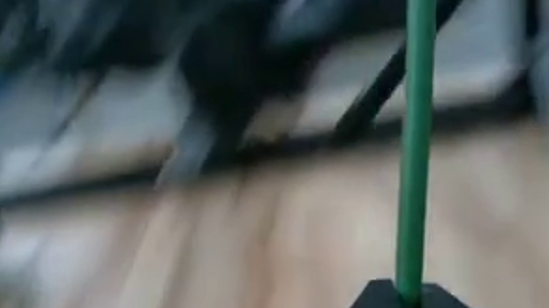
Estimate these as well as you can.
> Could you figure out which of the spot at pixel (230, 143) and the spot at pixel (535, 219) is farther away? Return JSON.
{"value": "spot at pixel (230, 143)"}
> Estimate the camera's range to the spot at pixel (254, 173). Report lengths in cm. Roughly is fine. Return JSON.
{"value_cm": 73}
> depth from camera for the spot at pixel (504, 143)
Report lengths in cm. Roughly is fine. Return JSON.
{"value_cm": 64}
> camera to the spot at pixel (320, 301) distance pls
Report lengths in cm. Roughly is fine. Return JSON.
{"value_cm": 51}
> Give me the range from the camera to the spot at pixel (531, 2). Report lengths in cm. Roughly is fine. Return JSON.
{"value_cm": 61}
